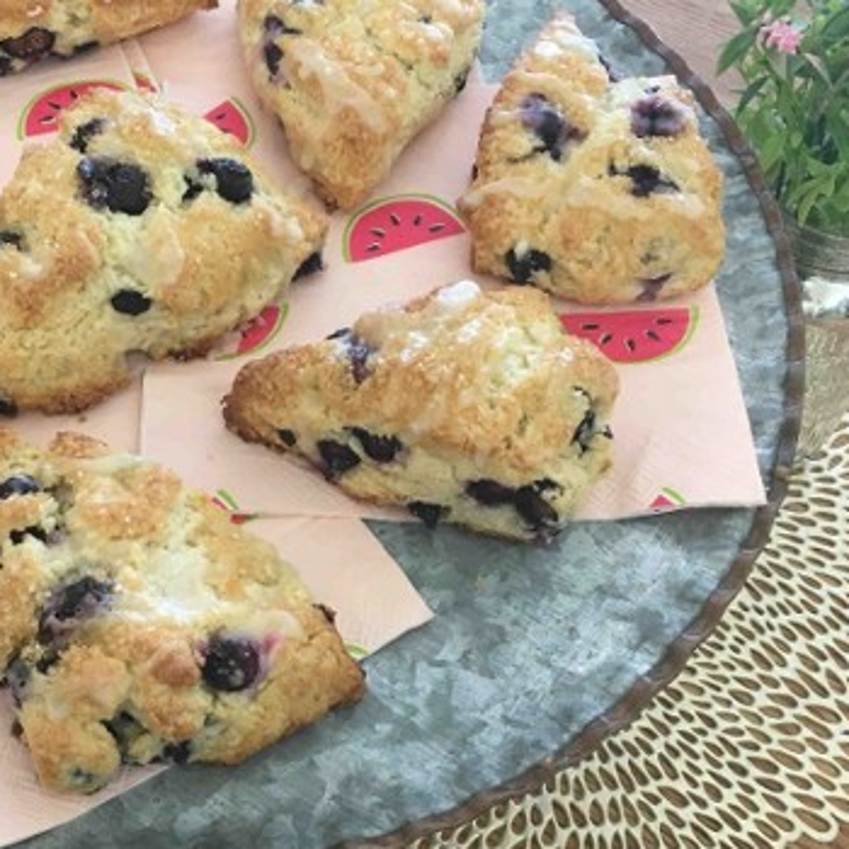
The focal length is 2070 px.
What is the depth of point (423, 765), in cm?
49.1
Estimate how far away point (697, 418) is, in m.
0.54
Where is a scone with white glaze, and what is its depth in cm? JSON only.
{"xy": [442, 408], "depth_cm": 51.8}
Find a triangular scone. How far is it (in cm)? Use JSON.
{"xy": [139, 617], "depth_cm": 49.4}
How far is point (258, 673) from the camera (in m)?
0.49
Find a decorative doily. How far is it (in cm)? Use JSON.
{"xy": [690, 755], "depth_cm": 53.8}
